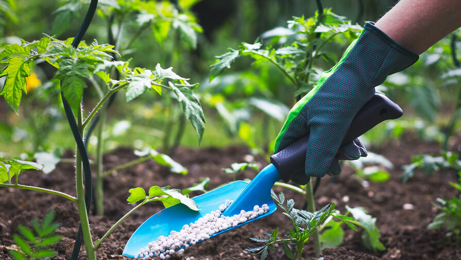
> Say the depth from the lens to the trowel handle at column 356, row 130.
Approximately 57.2 cm
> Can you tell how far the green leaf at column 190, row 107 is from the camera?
Approximately 51.5 cm
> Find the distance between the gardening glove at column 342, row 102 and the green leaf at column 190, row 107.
Approximately 15.6 cm
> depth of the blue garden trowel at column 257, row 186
Approximately 58.3 cm
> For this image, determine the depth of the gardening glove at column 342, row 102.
Approximately 55.4 cm
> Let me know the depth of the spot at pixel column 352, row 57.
Approximately 55.8 cm
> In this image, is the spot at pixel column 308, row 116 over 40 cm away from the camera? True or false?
True
